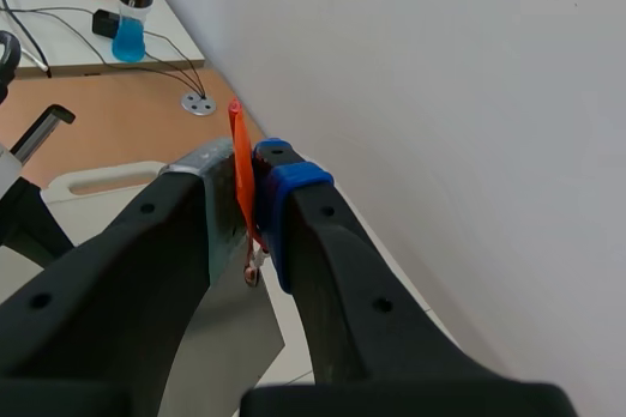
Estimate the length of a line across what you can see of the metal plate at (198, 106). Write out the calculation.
Physical span ≈ 7.1 cm
Opposite edges: (183, 96), (213, 112)
Span in the image = √((213 - 183)² + (112 - 96)²) = 34 px
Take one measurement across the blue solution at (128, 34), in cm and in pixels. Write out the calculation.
Physical span ≈ 9.2 cm
Opposite edges: (128, 17), (128, 61)
Span in the image = 61 - 17 = 44 px
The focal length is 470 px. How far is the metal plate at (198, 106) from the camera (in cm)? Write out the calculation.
Depth = focal length · physical span / span in the image = 470 · 7.1 / 34 = 98.1 cm
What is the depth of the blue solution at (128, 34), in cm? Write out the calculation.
Depth = focal length · physical span / span in the image = 470 · 9.2 / 44 = 98.3 cm
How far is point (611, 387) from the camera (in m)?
0.532
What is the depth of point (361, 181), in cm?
79.7
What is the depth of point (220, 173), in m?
0.110
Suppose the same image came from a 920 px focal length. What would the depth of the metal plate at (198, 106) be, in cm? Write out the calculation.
Depth = focal length · physical span / span in the image = 920 · 7.1 / 34 = 192.1 cm
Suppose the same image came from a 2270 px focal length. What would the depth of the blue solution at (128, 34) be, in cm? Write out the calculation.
Depth = focal length · physical span / span in the image = 2270 · 9.2 / 44 = 474.6 cm
